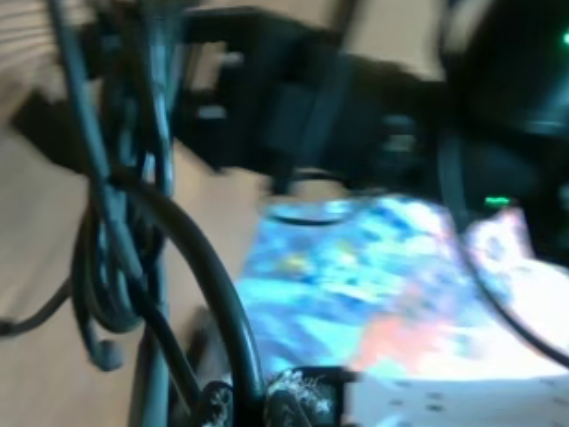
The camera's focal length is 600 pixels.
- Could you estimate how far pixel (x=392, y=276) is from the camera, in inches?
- 43.5 inches.
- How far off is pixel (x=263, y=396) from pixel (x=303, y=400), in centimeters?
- 40.7 centimeters.
